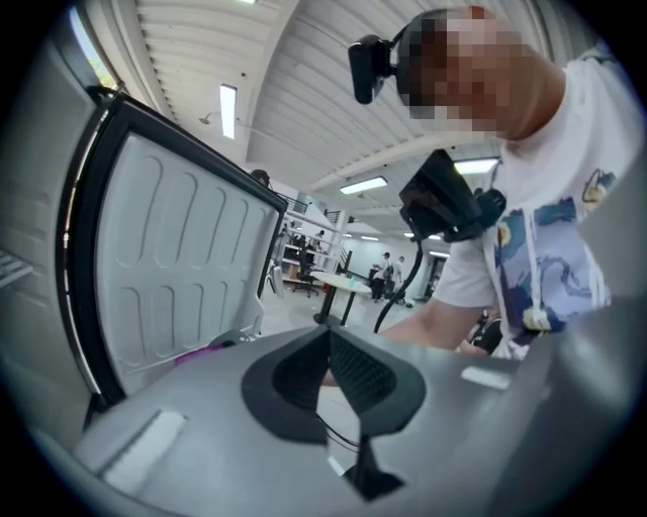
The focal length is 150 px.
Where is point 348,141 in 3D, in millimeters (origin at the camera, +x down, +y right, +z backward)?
(-1709, 332, -2015)

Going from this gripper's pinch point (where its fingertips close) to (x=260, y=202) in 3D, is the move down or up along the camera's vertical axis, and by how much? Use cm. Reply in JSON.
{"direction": "up", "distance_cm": 16.3}

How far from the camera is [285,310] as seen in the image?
243.7cm

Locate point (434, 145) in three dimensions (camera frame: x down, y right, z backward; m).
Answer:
(-1.248, 1.252, -1.326)

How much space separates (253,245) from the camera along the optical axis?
323 millimetres

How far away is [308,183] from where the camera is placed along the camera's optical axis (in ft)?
12.994

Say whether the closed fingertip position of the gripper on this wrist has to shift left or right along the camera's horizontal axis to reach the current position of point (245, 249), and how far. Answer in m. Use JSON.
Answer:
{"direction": "left", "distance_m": 0.184}

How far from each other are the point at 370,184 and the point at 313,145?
1211 mm

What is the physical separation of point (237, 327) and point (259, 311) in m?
0.071

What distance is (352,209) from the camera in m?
4.442

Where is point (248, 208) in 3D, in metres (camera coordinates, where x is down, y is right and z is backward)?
(-0.090, -0.159, -0.281)

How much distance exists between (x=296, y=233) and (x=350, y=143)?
7.954 feet

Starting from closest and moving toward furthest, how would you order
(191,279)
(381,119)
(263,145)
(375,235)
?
(191,279), (381,119), (263,145), (375,235)

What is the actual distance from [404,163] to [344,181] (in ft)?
4.523

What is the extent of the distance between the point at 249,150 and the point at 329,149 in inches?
77.14

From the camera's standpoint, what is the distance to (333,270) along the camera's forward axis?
4.409m

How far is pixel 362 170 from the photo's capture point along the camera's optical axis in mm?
2409

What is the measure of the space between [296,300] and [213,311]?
2.819 metres

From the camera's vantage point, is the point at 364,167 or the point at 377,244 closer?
the point at 364,167

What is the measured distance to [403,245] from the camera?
13.837ft

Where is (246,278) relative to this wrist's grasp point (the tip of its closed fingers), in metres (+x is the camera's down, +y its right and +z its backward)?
(0.006, -0.195, -0.216)

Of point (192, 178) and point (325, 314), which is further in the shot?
point (325, 314)

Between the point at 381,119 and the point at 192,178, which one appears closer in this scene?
the point at 192,178

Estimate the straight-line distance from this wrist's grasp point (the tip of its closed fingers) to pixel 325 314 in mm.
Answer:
2386

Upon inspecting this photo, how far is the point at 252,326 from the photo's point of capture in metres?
0.345

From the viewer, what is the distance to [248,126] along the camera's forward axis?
1855mm

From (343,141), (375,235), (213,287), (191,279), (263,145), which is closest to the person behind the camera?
(191,279)
